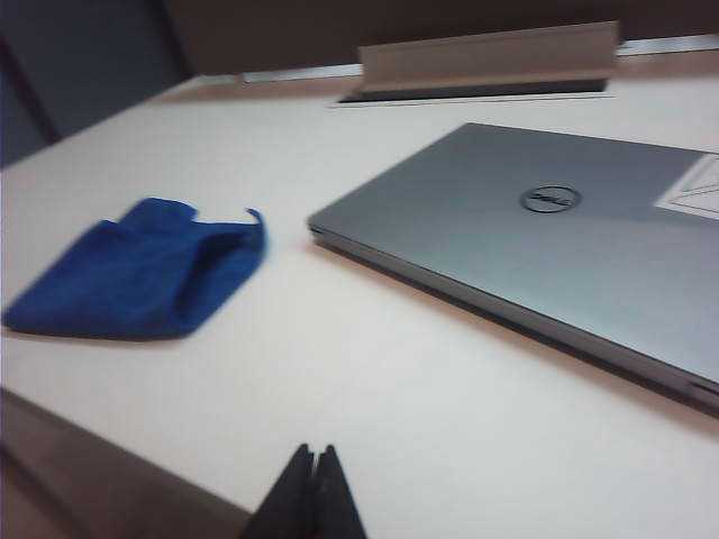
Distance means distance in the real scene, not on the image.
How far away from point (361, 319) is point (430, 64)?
1.779ft

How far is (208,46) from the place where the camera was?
996 mm

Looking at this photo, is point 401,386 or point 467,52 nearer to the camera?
point 401,386

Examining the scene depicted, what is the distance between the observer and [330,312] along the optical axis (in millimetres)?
353

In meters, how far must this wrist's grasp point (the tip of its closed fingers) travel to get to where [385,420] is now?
0.178

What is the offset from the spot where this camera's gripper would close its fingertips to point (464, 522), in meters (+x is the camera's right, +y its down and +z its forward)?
(0.050, 0.070, 0.120)

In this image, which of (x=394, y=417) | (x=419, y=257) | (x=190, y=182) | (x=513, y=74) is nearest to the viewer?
(x=394, y=417)

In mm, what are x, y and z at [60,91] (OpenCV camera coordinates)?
(-1344, -776, 2254)

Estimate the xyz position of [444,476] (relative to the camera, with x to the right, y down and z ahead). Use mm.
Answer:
(36, 96, 235)

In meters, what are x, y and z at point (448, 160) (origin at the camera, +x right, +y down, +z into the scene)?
(0.076, -0.099, 0.468)

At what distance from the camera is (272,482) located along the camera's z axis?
252 millimetres

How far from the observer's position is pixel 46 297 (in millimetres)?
425

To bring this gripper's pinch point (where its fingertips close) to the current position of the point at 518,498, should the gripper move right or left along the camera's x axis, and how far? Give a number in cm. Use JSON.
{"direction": "right", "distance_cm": 7.4}

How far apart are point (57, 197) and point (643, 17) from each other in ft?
2.563

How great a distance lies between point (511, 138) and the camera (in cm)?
48.0

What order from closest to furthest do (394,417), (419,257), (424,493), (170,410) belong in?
(424,493) → (394,417) → (170,410) → (419,257)

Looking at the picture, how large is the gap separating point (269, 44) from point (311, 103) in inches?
8.41

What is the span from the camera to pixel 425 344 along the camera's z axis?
308 millimetres

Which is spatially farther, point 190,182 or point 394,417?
point 190,182

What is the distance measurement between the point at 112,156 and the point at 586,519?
802 millimetres

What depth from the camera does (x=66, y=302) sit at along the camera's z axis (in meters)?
0.403

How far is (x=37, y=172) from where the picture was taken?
0.808 meters

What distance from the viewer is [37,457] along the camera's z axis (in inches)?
50.05

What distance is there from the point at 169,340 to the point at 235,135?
1.485 feet

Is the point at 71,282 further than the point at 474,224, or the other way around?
the point at 71,282

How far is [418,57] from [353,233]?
470 millimetres

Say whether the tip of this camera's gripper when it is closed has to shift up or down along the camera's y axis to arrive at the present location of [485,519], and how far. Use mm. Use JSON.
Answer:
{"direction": "down", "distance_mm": 68}
